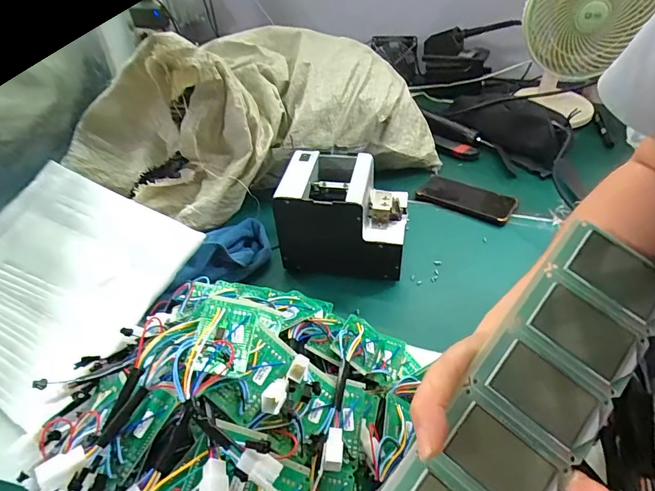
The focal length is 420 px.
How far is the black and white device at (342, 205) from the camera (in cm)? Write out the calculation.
Opposite edges: (273, 215), (407, 215)
Real size ≈ 20.2 cm
Size in the image = 407 − 273 = 134 px
Distance from the camera = focal length × real size / size in the image = 420 × 20.2 / 134 = 63.3 cm
